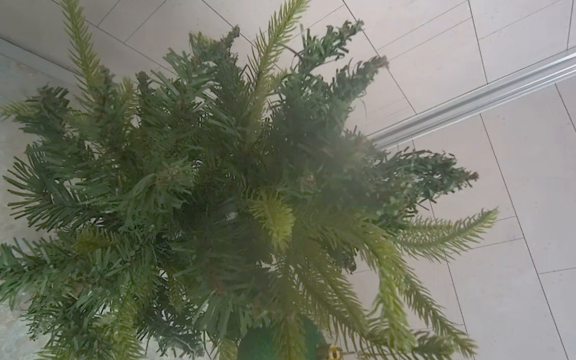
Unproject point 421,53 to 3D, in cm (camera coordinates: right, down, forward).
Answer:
(20.7, -18.3, 55.1)

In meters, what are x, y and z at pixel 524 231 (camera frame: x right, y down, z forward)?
(0.411, 0.085, 0.616)

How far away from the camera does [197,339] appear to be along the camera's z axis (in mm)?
225

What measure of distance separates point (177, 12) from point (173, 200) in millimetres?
330

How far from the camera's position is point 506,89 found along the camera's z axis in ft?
2.119

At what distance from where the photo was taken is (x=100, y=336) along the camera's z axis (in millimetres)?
195

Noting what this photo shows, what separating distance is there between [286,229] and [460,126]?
67.4 cm

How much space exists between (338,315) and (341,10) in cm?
39.8

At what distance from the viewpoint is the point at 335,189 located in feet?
0.499

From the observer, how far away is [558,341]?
56.2 centimetres

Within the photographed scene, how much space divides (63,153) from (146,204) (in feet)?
0.255

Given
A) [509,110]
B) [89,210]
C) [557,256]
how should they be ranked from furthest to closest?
1. [509,110]
2. [557,256]
3. [89,210]

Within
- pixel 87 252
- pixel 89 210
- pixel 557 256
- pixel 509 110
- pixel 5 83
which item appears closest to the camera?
pixel 87 252

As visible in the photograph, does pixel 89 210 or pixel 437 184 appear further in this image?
pixel 89 210

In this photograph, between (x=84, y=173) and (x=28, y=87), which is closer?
(x=84, y=173)

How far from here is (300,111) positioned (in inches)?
7.19

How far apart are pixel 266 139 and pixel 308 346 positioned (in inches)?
4.46

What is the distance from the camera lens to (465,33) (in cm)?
52.4

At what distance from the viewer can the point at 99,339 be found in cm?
19.2

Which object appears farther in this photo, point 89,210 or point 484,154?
point 484,154

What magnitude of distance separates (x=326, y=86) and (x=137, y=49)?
37.3cm

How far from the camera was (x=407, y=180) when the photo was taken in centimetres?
19.3

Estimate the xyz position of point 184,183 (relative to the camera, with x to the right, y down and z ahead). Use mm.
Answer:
(-50, 2, 162)
